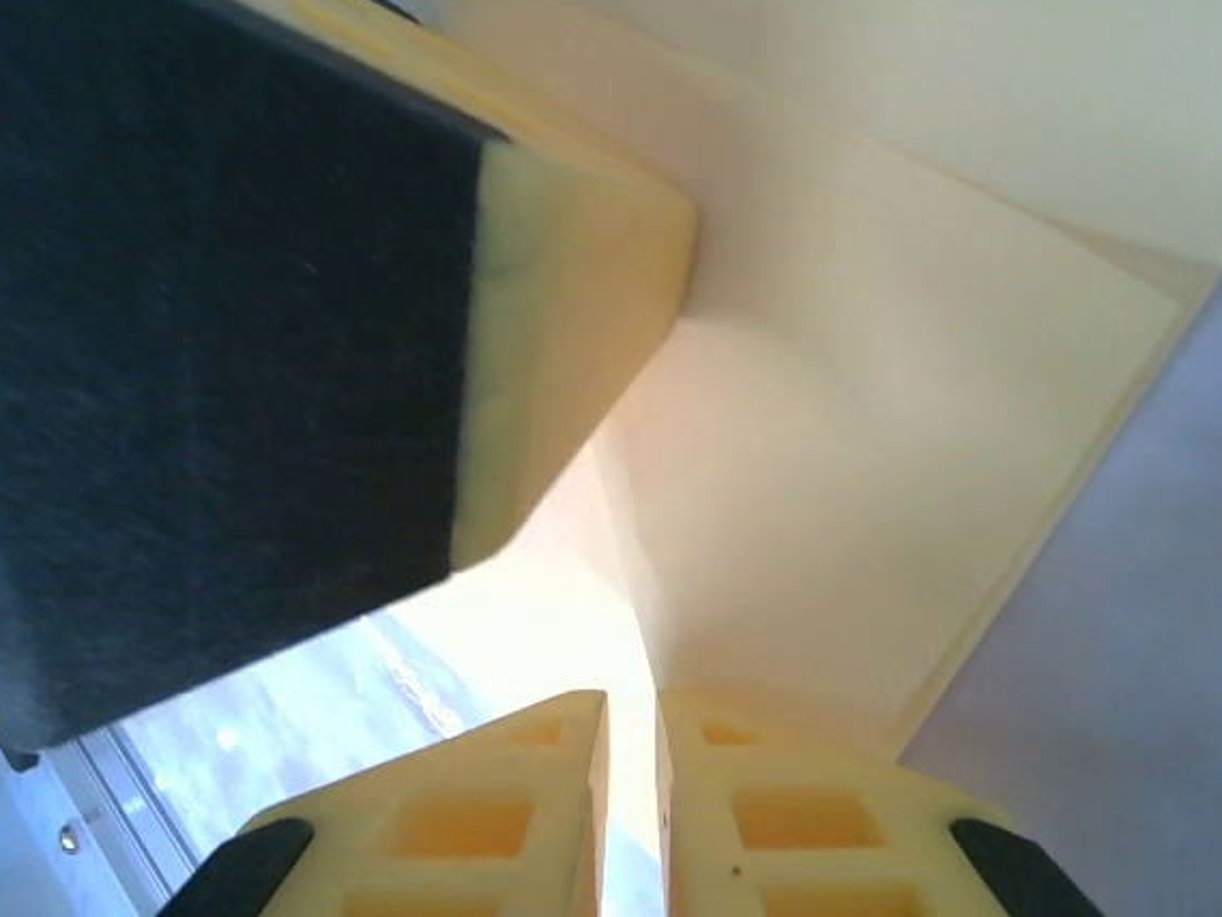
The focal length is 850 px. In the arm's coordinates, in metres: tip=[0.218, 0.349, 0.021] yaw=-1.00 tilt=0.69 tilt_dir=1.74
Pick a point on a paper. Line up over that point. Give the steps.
Paper: at (866, 424)
Where the gripper would land: (696, 683)
Gap right in the picture ~ 0.020 m
Gap up in the picture ~ 0.035 m
Picture right, in the arm's axes = (cos(yaw), sin(yaw)) = (cos(-1.00), sin(-1.00)) = (0.540, -0.841)
Picture up, in the arm's axes = (-sin(yaw), cos(yaw)) = (0.841, 0.540)
Move = gap right * picture right + gap up * picture up = 0.020 * (0.540, -0.841) + 0.035 * (0.841, 0.540) = (0.040, 0.002) m
Target = tip + move = (0.218, 0.349) + (0.040, 0.002) = (0.258, 0.351) m
Length of the move = sqrt(0.040**2 + 0.002**2) = 0.040 m
Lined up already (within 0.02 m)? 0.040 >= 0.02, so no
